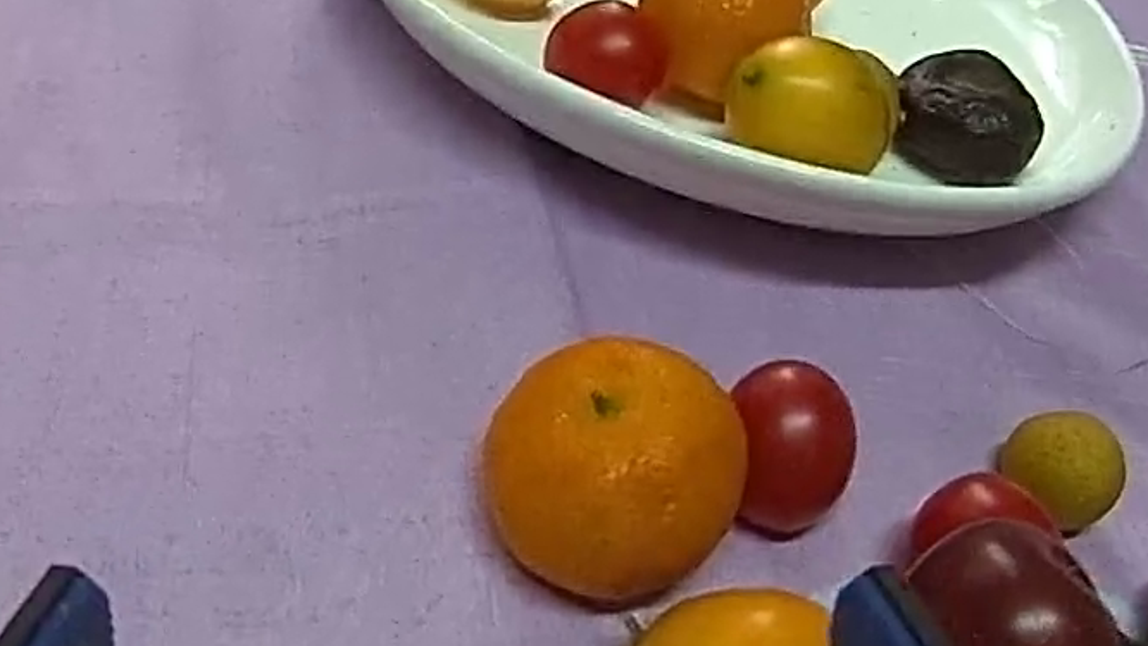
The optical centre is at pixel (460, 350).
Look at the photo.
Roughly where is the large orange mandarin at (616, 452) relative to the camera, in millimetres? Use x right, y down, z forward for the axes and give x, y, z. (23, 25, 160)
